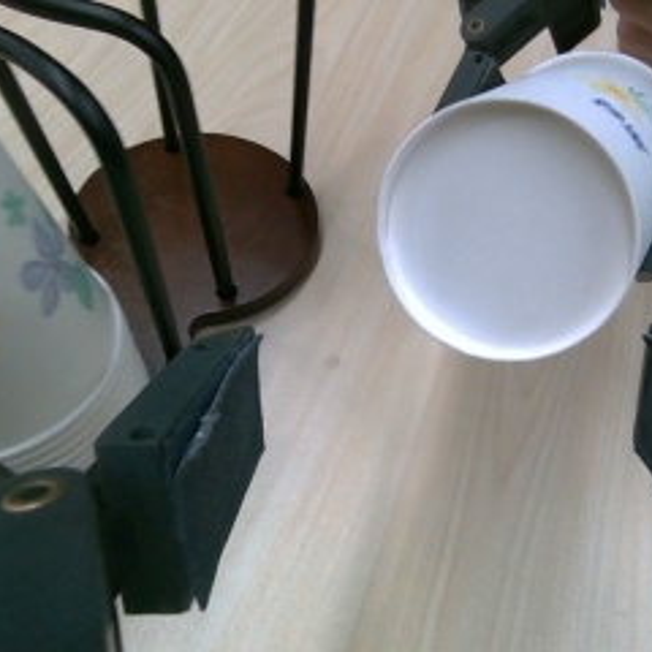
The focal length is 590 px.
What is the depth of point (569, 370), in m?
0.259
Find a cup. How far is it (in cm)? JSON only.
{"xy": [531, 180], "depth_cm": 11.2}
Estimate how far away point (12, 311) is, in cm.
12.9
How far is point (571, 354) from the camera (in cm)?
26.4
